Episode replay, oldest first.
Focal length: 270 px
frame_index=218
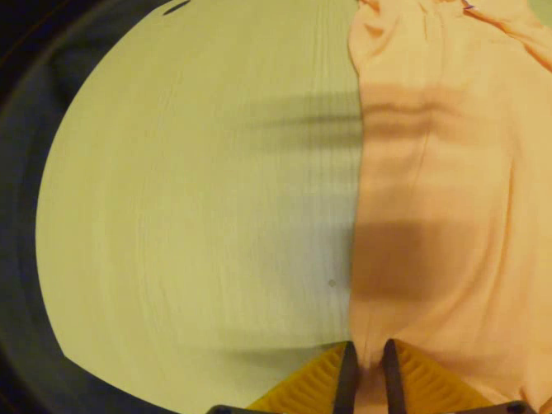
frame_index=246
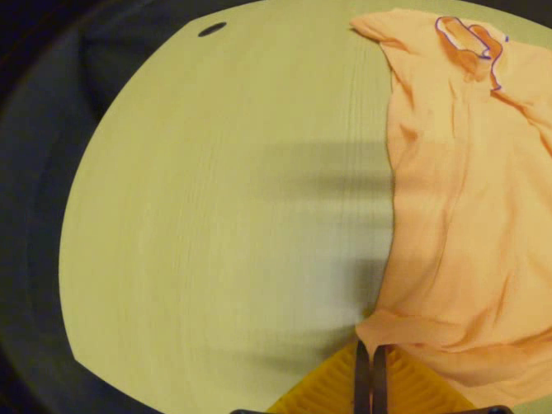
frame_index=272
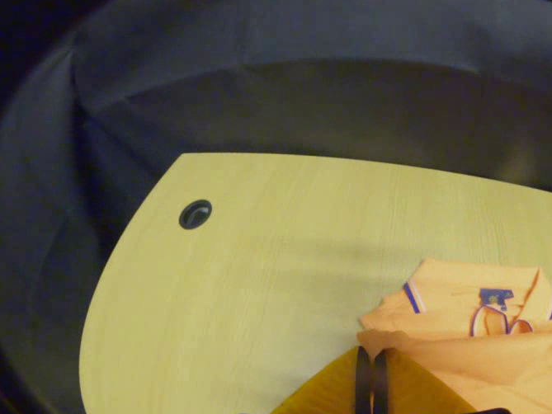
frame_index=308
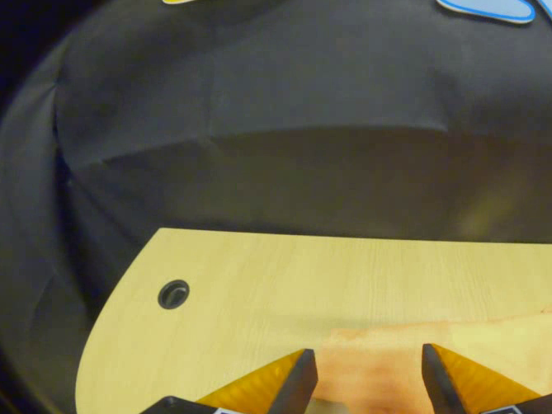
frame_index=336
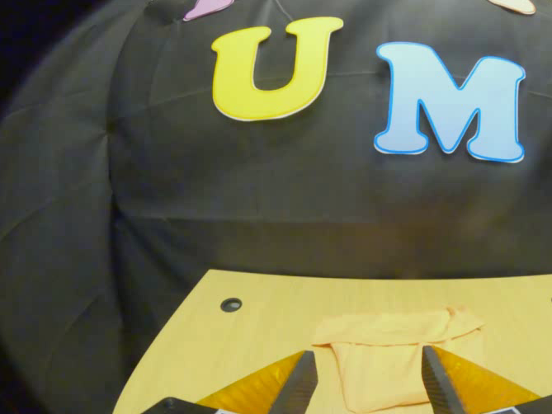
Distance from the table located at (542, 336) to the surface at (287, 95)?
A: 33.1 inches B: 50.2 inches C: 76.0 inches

A

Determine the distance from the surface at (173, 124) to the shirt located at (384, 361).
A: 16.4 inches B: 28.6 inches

B

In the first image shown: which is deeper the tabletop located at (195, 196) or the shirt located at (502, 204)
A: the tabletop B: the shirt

A

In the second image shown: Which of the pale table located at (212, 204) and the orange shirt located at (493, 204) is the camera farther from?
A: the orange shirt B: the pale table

B

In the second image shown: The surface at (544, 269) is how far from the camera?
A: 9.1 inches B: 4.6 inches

B

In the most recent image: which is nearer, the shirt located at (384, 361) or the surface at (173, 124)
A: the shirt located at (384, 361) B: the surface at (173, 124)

A

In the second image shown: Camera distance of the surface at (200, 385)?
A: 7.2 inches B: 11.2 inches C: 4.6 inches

A

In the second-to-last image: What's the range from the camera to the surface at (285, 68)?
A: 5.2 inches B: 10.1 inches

B

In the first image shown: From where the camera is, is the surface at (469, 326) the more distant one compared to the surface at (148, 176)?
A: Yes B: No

B

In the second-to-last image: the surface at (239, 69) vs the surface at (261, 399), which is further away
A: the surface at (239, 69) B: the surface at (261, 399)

A

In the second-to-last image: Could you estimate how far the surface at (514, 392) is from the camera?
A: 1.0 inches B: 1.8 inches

B

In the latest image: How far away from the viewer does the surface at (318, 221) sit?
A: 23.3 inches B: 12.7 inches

A

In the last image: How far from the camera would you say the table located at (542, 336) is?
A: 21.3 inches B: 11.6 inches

B

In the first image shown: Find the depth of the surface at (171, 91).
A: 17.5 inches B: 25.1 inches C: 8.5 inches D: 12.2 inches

C

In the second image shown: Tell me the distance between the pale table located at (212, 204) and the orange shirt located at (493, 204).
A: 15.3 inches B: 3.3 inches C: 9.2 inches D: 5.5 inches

C

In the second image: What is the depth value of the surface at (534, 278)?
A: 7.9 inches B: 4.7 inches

B

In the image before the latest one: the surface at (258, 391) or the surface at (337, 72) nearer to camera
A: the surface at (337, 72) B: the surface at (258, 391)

B

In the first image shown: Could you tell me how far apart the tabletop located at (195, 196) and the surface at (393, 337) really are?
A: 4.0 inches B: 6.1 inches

B

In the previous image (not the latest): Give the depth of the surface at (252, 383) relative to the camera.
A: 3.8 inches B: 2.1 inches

A

